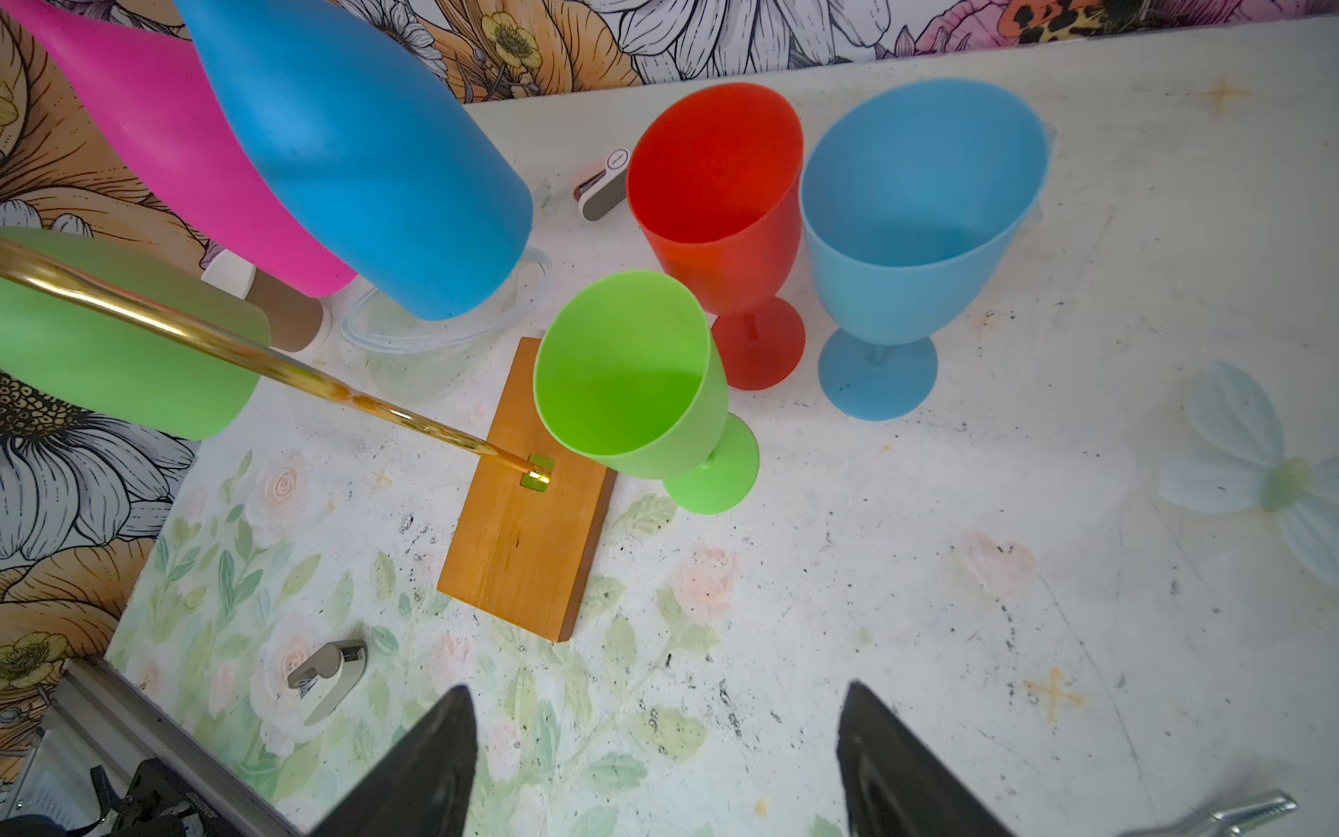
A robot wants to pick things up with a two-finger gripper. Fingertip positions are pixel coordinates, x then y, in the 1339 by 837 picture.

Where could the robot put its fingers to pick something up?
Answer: [[345, 629], [363, 692]]

